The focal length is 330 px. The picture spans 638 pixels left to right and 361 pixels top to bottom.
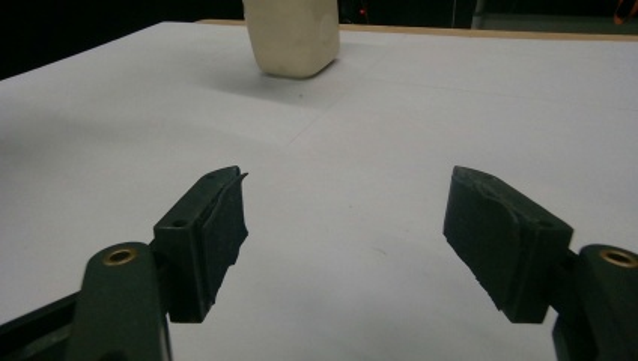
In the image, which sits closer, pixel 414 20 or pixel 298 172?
pixel 298 172

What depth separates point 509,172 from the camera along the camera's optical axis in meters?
0.206

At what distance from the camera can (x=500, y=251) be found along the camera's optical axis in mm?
78

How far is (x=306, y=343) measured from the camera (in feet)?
0.457

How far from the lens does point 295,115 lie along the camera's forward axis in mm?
292

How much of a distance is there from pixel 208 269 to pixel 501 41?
0.420 metres

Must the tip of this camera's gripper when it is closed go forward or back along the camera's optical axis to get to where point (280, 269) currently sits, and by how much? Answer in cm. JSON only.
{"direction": "forward", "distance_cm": 5.7}

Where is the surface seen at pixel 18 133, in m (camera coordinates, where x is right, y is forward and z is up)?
(-0.301, 0.327, 0.047)

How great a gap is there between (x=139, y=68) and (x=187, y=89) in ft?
0.440

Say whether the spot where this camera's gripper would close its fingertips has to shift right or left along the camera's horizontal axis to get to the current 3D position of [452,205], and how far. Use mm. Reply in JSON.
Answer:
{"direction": "right", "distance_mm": 31}

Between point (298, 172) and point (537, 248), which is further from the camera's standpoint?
point (298, 172)

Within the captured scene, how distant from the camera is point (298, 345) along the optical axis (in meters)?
0.139

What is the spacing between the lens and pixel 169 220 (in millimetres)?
70

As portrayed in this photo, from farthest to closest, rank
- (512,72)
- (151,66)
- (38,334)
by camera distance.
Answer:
(151,66) → (512,72) → (38,334)

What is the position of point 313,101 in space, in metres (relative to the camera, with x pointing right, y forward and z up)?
(-0.004, 0.309, 0.074)

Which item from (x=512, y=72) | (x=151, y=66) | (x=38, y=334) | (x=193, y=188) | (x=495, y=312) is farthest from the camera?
(x=151, y=66)

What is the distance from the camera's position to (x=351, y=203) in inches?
7.89

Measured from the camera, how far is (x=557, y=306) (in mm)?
69

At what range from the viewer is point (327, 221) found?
191mm

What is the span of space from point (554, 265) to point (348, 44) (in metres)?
0.404

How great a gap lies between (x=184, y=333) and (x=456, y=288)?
0.417 ft

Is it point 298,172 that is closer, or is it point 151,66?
point 298,172

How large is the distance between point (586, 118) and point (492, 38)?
187 millimetres

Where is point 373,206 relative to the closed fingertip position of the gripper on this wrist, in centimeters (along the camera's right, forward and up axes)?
(2.4, 8.4, -0.9)

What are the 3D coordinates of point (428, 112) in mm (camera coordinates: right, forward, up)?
(91, 271, 57)

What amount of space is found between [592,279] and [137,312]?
3.16 inches

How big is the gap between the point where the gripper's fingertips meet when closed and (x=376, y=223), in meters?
0.080
